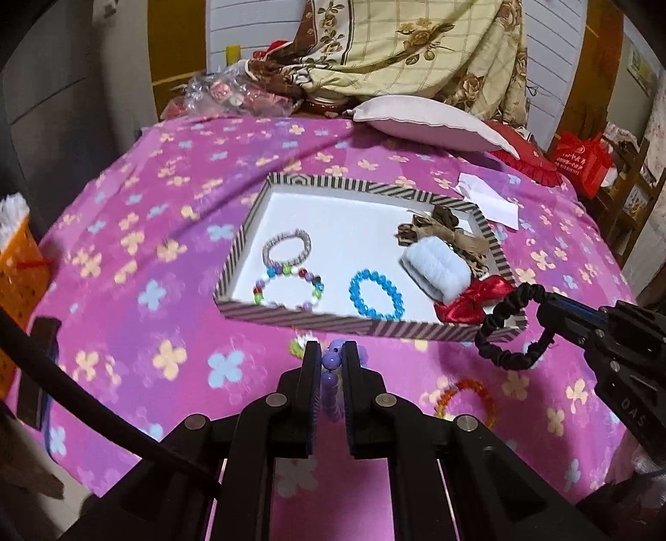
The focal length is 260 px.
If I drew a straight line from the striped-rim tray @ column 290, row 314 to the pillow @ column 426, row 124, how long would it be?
Approx. 19.4 in.
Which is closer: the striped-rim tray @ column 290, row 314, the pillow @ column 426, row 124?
The striped-rim tray.
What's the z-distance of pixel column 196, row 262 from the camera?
Approx. 11.6 in.
